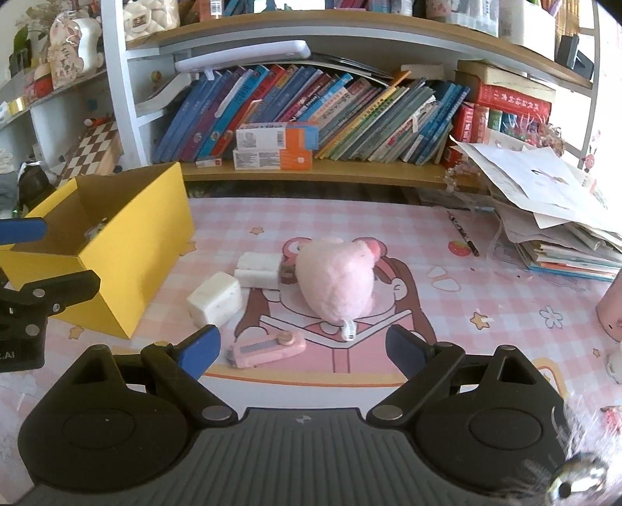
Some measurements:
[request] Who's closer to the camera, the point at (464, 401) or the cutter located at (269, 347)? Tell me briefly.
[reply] The point at (464, 401) is the nearer one.
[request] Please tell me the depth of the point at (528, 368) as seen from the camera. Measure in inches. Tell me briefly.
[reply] Close to 2.5 inches.
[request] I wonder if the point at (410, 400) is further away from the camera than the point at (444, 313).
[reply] No.
